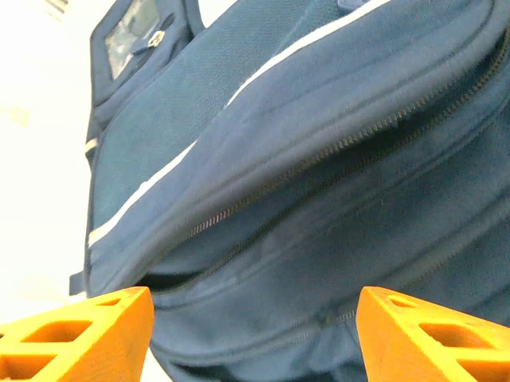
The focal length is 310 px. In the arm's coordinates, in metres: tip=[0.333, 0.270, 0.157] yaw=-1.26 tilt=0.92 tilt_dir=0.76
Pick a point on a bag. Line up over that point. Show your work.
Bag: pixel (312, 228)
Spot straight below the gripper: (315, 300)
Error right in the image ≈ 0.005 m
Error up in the image ≈ 0.029 m
Image right, in the arm's axes = (cos(yaw), sin(yaw)) = (cos(-1.26), sin(-1.26)) = (0.306, -0.952)
Image up, in the arm's axes = (-sin(yaw), cos(yaw)) = (0.952, 0.306)
Move = error right × image right + error up × image up = 0.005 × (0.306, -0.952) + 0.029 × (0.952, 0.306) = (0.029, 0.004) m
Target = tip + move = (0.333, 0.270) + (0.029, 0.004) = (0.362, 0.274) m
Distance to move = √(0.029² + 0.004²) = 0.029 m
Lined up before the move (within 0.02 m)? 0.029 ≥ 0.02, so no
